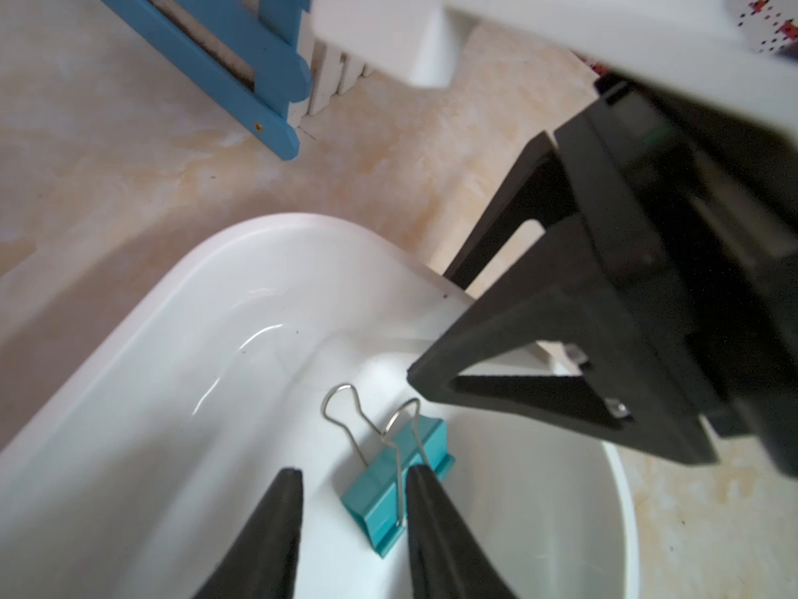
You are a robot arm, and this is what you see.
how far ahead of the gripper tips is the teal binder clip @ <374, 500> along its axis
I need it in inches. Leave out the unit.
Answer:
0.9
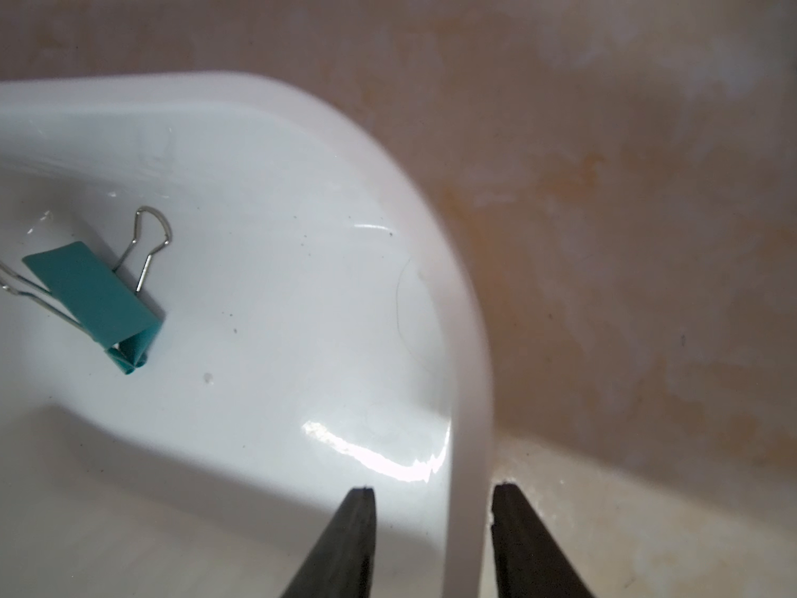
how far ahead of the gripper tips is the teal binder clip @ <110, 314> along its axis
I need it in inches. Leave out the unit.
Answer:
2.7
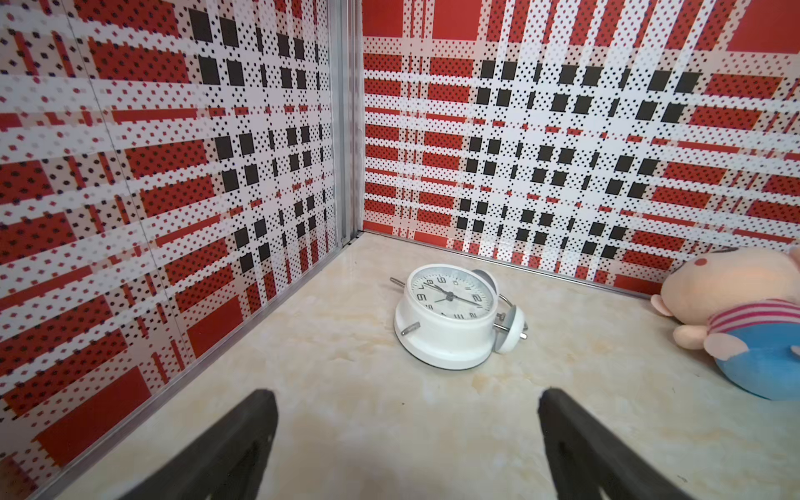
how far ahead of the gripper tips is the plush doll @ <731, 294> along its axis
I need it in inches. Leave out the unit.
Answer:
7.4
